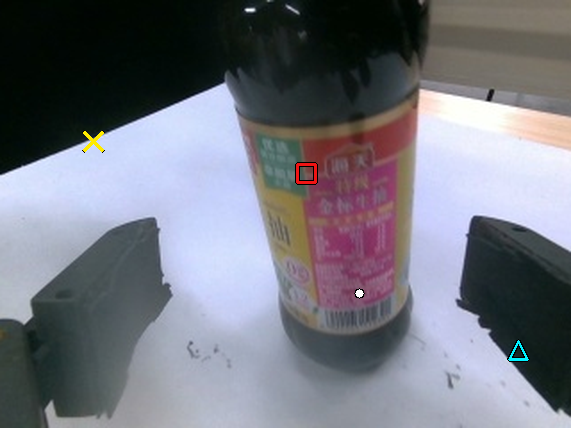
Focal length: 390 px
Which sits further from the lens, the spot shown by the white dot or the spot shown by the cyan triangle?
The spot shown by the white dot
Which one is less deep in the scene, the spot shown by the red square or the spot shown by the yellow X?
The spot shown by the red square
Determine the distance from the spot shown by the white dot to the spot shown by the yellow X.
Roughly 45.4 centimetres
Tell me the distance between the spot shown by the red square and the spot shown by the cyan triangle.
Roughly 7.2 centimetres
